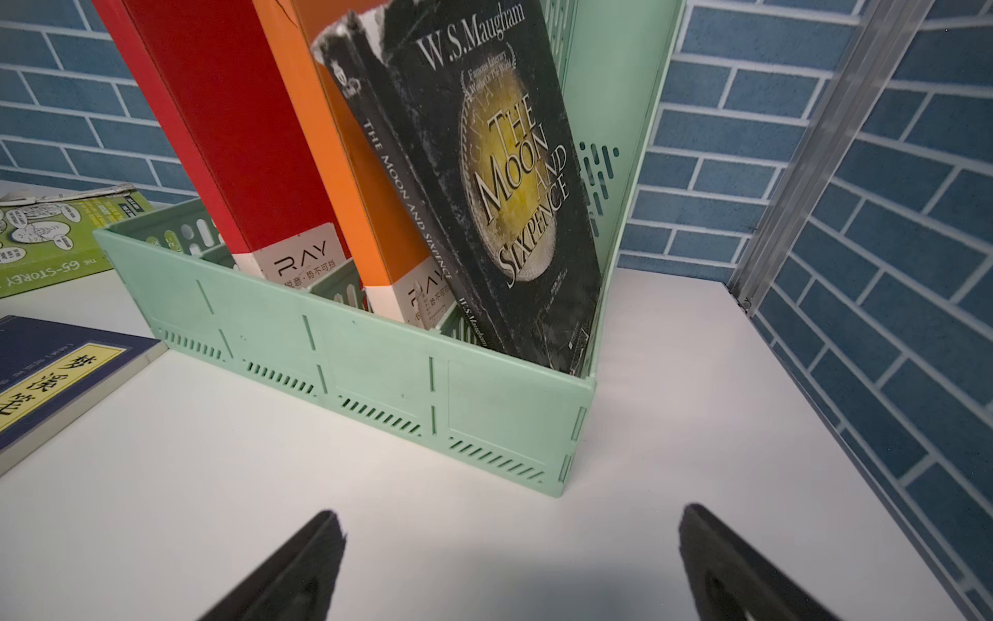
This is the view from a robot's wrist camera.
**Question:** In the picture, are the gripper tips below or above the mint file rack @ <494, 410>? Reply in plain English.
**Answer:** The gripper tips appear below the mint file rack @ <494, 410> in the picture.

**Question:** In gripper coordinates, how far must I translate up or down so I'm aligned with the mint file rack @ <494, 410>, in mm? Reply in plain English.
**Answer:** The up/down move of the end effector in its own frame that lines it up with the mint file rack @ <494, 410> is 37 millimeters down.

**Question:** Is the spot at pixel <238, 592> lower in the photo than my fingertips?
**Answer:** Yes.

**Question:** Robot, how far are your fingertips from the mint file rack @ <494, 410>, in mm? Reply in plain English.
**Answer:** Distance from the claw tips to the mint file rack @ <494, 410> is estimated at 95 millimeters.

